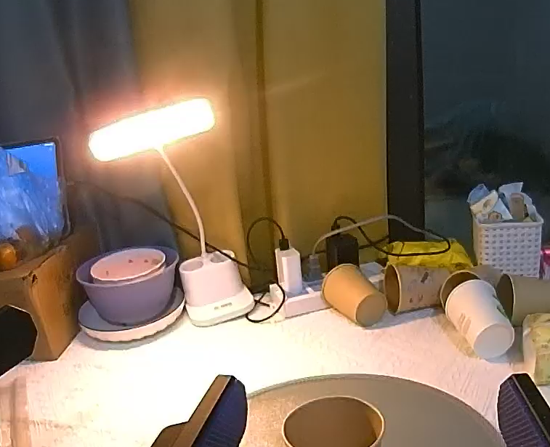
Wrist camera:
From where the camera stands, is the round grey placemat at (450, 441) or the lit white desk lamp at (153, 129) closer?
Answer: The round grey placemat
Depth-wise, the surface at (409, 137) or the surface at (150, 368): which comes first?
Answer: The surface at (150, 368)
Hey, which is nearer the camera, the surface at (392, 411) or the white cloth-covered table at (391, 345)?
Answer: The surface at (392, 411)
Estimate the distance that separates the white cloth-covered table at (391, 345) and the lit white desk lamp at (153, 129). Round it.
Answer: Around 40cm
